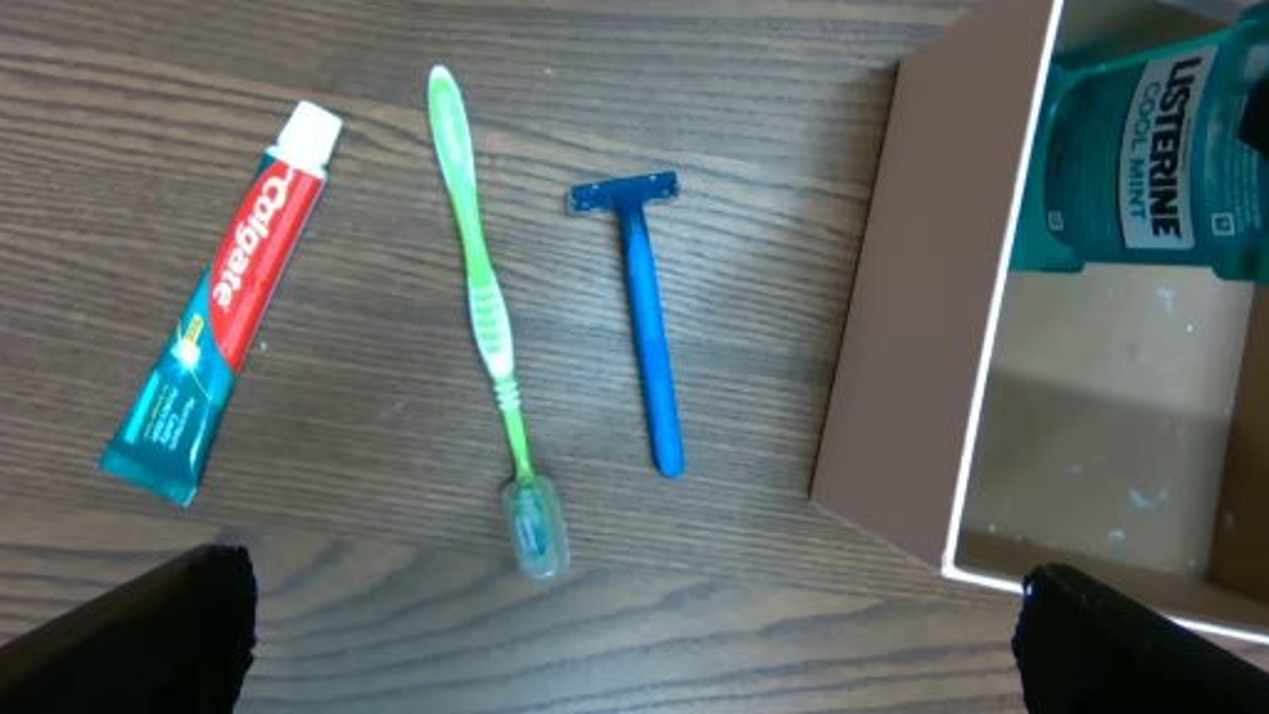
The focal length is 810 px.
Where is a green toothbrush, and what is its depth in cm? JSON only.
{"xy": [534, 506], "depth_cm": 28.0}
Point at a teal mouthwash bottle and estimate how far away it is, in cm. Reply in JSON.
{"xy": [1156, 192], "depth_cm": 21.7}
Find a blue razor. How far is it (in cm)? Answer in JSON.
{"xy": [625, 194], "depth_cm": 29.9}
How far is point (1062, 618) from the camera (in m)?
0.09
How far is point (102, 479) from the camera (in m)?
0.28
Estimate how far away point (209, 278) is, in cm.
27.1
